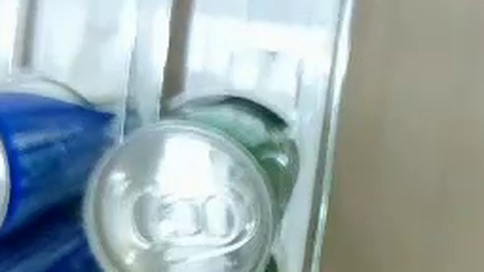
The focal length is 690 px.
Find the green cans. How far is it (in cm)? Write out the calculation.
Location: (188, 213)
Edge pixels: (98, 167), (278, 229)
Span in the image = √((278 - 98)² + (229 - 167)²) = 190 px
True span ≈ 5.0 cm
Depth = focal length · true span / span in the image = 690 · 5.0 / 190 = 18.2 cm
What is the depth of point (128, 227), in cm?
17.6
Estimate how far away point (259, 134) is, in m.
0.228
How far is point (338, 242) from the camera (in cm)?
32.7
